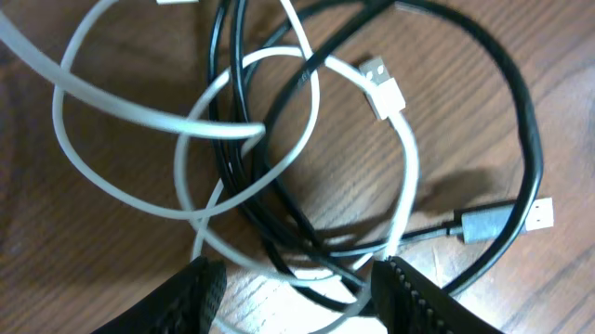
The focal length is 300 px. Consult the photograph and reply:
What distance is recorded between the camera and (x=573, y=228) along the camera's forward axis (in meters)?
0.156

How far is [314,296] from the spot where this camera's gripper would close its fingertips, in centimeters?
4.3

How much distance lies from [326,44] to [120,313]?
0.145 meters

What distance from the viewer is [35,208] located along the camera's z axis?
0.391 ft

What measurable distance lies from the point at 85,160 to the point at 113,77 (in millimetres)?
36

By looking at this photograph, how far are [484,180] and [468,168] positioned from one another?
0.011m

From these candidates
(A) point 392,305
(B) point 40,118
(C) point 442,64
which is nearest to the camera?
(A) point 392,305

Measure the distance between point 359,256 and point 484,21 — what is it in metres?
0.131

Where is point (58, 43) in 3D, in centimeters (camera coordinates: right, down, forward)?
(-9.8, -5.0, 12.1)

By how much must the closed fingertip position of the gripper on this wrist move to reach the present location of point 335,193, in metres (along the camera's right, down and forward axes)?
(0.017, -0.022, 0.042)

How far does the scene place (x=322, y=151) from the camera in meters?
0.136

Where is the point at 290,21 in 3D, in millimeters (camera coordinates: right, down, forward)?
(-4, -64, 131)

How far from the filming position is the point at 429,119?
0.474ft

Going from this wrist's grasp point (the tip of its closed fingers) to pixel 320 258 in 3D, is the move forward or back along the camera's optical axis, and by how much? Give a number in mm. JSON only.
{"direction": "forward", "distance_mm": 33}

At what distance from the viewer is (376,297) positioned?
84 mm

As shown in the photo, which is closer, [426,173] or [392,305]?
[392,305]

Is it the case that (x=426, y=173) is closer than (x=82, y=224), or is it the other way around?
(x=82, y=224)

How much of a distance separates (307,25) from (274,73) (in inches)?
1.06

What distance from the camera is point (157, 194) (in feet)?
0.413

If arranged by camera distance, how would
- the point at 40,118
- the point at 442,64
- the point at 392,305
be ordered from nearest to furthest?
the point at 392,305 → the point at 40,118 → the point at 442,64

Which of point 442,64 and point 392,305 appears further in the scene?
point 442,64

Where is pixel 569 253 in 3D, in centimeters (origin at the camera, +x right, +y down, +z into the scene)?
(14.1, 4.5, 15.6)

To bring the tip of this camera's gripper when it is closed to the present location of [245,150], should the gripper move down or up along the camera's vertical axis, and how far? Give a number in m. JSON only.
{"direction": "up", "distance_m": 0.041}

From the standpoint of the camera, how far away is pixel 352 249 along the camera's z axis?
135 millimetres

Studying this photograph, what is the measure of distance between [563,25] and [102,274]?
250 mm

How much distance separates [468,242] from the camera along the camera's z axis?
137mm

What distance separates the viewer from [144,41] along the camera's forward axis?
0.126m
